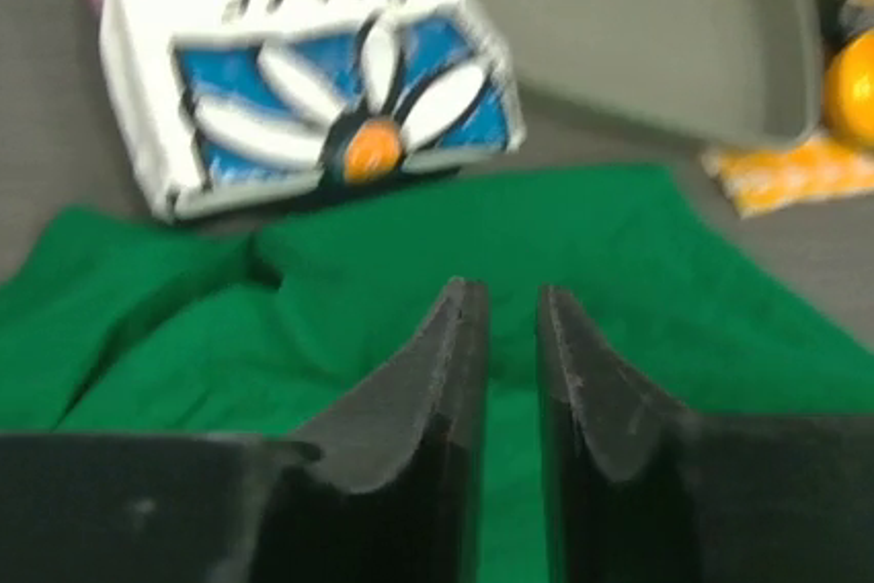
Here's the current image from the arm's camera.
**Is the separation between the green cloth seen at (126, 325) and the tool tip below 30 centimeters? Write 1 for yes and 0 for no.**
0

